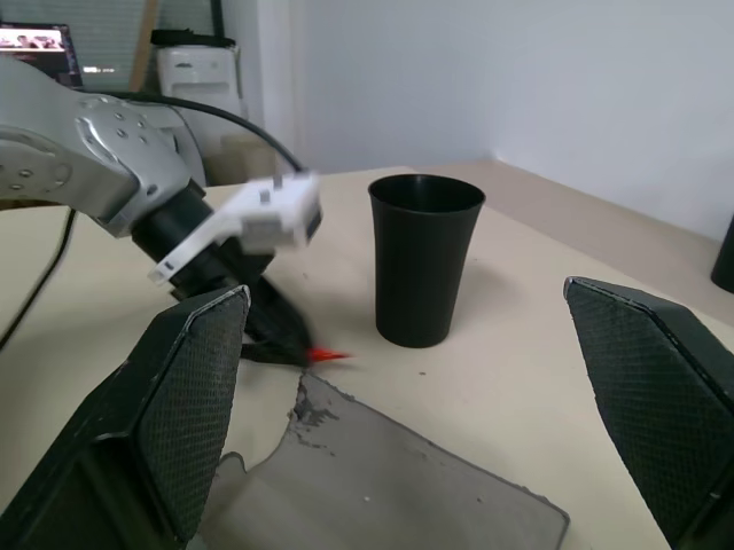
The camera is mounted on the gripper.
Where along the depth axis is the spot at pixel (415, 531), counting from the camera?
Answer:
21 cm
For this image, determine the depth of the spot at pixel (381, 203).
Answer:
30 cm
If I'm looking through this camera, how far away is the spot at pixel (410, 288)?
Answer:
33 cm
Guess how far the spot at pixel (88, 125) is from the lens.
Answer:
23 cm
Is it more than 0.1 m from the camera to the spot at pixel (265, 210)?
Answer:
yep
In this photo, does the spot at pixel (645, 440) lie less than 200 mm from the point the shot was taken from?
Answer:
yep
